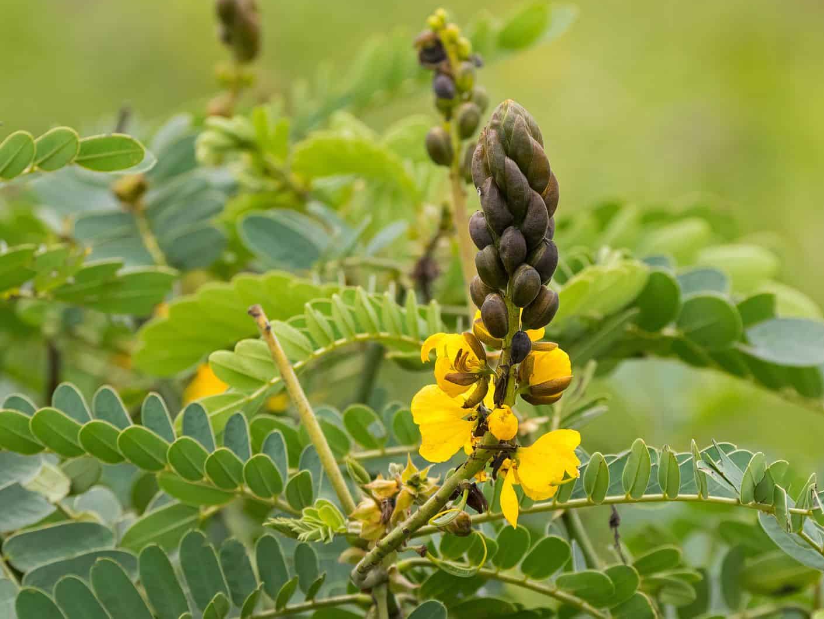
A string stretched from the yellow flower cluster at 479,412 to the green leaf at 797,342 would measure 0.214 metres.
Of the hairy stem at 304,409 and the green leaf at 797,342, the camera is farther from the green leaf.
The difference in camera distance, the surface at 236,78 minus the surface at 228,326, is 0.174 metres.
